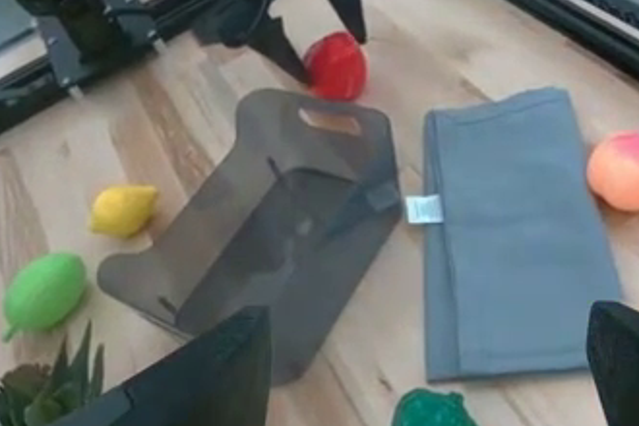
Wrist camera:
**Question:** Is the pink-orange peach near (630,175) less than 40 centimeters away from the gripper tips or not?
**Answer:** Yes.

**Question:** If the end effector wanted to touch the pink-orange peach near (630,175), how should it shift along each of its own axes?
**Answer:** Right: 15.6 centimeters, down: 6.1 centimeters, forward: 29.4 centimeters.

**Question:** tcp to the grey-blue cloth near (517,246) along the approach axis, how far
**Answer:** Roughly 29.4 centimeters.

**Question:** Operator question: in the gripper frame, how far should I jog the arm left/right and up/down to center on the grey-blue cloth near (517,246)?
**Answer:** Right: 8.7 centimeters, down: 11.2 centimeters.

